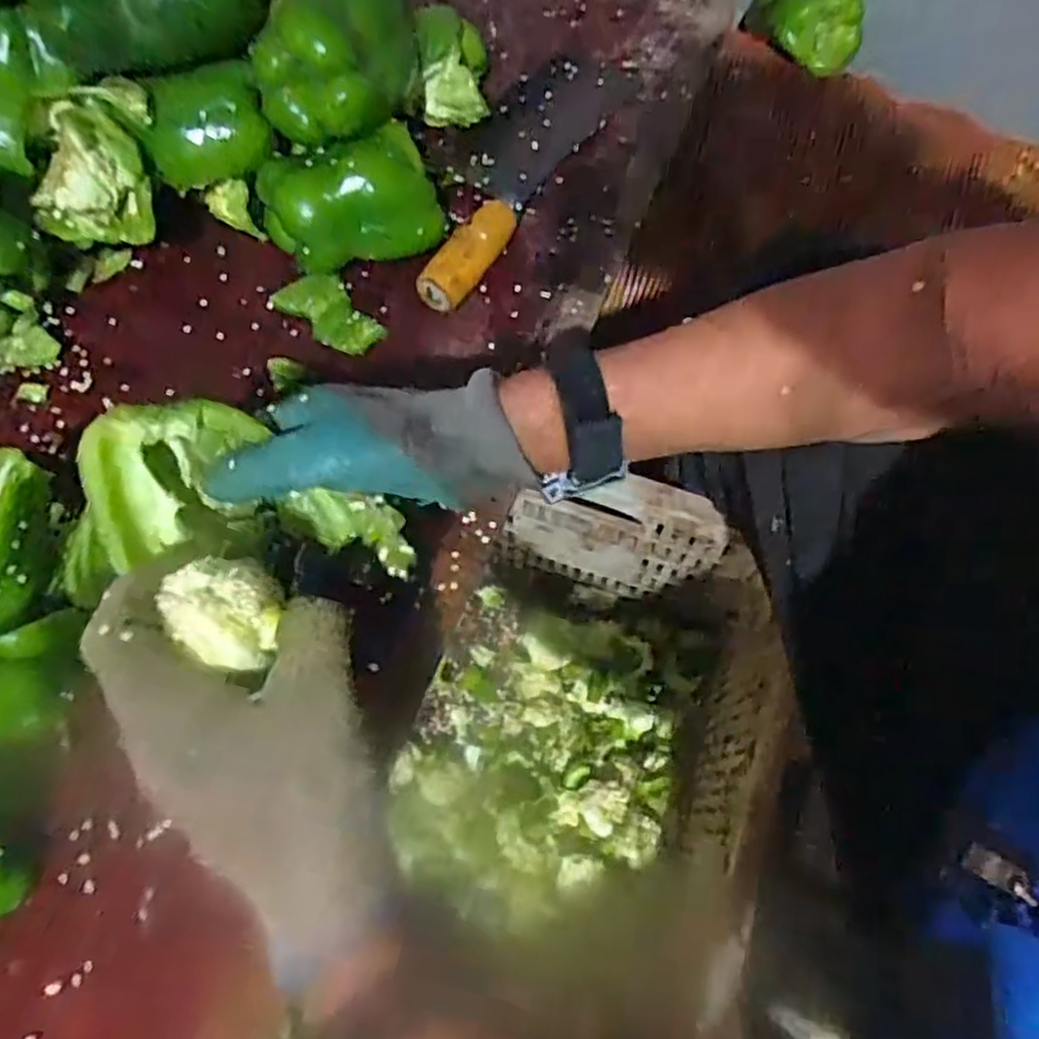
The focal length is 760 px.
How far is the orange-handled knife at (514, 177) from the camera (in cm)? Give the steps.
Edge pixels: (616, 66), (424, 303)
Actual span parallel to the image plane ≈ 21.7 cm
Span in pixels = sqrt((616 - 424)^2 + (303 - 66)^2) = 305 px
Depth = focal length * actual span / span in pixels = 760 * 21.7 / 305 = 54.1 cm
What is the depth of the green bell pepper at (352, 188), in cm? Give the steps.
Edge pixels: (266, 233), (433, 182)
Actual span parallel to the image plane ≈ 11.2 cm
Span in pixels = sqrt((433 - 266)^2 + (233 - 182)^2) = 175 px
Depth = focal length * actual span / span in pixels = 760 * 11.2 / 175 = 48.6 cm
